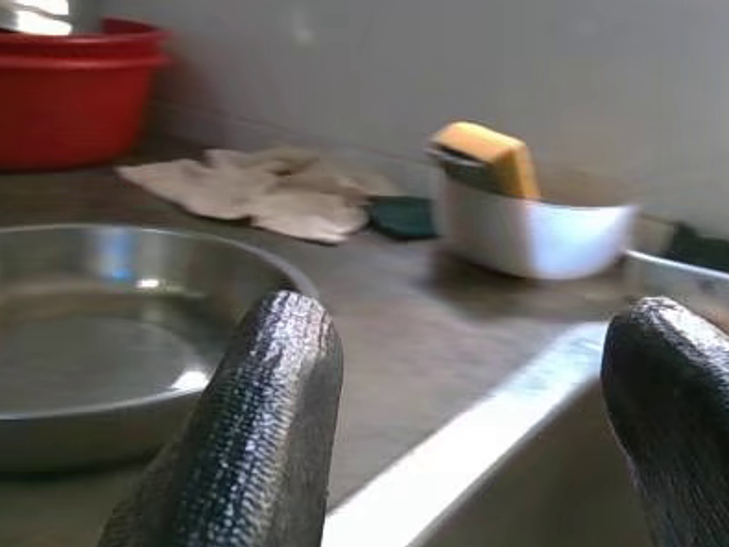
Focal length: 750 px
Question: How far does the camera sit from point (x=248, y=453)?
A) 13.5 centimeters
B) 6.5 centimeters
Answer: B) 6.5 centimeters

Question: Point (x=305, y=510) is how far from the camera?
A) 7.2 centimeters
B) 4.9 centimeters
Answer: A) 7.2 centimeters

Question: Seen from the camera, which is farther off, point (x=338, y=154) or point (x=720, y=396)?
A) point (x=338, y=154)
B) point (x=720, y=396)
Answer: A) point (x=338, y=154)

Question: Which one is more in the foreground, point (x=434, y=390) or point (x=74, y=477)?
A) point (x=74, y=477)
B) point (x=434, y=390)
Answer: A) point (x=74, y=477)

